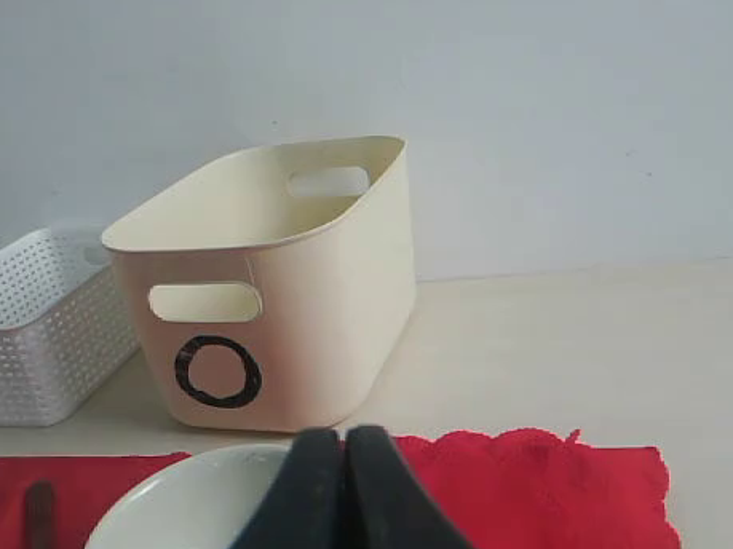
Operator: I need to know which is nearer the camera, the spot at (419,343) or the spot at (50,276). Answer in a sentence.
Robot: I'd say the spot at (419,343).
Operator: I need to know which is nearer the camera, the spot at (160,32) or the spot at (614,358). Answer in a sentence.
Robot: I'd say the spot at (614,358).
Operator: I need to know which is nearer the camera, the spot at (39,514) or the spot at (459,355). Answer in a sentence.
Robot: I'd say the spot at (39,514).
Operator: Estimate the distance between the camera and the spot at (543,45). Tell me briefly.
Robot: Approximately 56.2cm.
